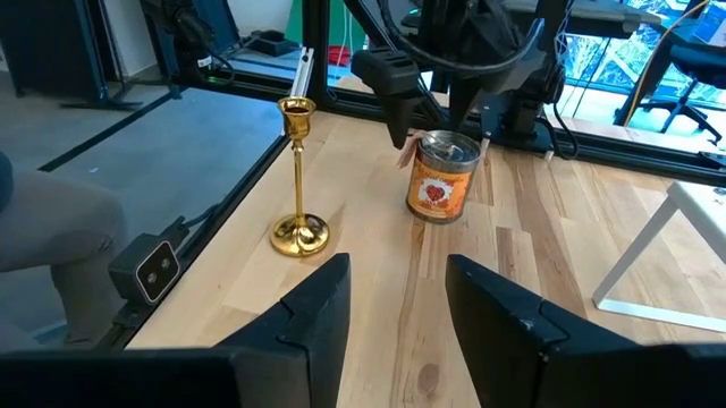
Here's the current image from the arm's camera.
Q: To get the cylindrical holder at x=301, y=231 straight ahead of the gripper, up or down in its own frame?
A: It's down in the gripper's frame.
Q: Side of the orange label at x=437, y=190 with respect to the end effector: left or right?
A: My answer: right.
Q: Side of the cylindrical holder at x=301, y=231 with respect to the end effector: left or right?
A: My answer: left.
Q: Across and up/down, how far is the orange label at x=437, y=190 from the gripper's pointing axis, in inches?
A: Go 2.7 in right and 3.2 in down.
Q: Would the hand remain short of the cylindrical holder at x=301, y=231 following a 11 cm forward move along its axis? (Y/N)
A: Y
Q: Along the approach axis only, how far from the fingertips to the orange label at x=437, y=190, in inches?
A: Roughly 12.3 in ahead of the tips.
